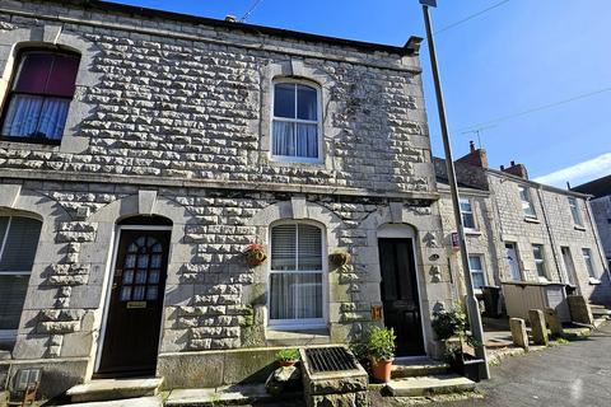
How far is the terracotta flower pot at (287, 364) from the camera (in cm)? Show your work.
Edges: (278, 361), (297, 361)
Real size ≈ 31.9 cm
Size in the image = 297 - 278 = 19 px
Focal length ≈ 290 px
Distance from the camera = focal length · real size / size in the image = 290 · 31.9 / 19 = 486.9 cm
